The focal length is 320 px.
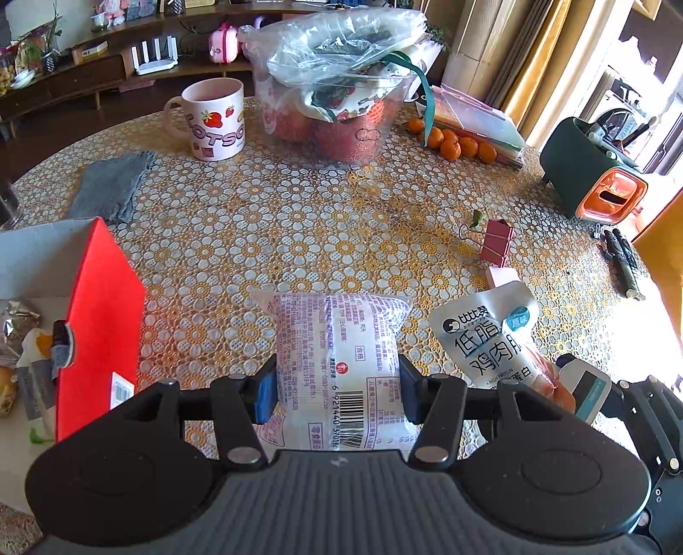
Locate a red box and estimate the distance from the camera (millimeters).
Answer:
(100, 325), 181 millimeters

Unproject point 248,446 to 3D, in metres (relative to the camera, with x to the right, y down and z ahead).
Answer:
(-0.020, 0.036, 0.062)

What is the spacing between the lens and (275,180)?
37.8 centimetres

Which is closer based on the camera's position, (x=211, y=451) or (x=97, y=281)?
(x=97, y=281)

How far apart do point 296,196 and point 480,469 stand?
0.355 metres

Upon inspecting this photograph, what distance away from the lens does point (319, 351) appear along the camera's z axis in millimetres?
123

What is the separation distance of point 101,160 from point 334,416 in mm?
481

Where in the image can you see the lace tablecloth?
(256,239)

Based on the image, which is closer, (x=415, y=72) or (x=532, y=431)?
(x=532, y=431)

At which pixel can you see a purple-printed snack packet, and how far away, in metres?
(340, 346), 0.124 metres

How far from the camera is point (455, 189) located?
425 mm

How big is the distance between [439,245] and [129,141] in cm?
49.3

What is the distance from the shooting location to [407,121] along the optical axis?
0.514 metres

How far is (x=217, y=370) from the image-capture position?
250 mm

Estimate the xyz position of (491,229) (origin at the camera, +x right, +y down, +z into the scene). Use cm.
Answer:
(17.7, -6.3, 33.6)

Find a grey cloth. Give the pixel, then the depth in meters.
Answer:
[111,186], 0.330 meters

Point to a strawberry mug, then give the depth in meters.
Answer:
(214,120), 0.332 meters

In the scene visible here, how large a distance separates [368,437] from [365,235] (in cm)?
26.5

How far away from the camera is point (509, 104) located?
4.147 ft

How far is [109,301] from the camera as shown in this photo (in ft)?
0.644

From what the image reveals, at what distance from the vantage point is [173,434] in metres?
0.063

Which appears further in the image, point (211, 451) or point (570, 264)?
point (570, 264)
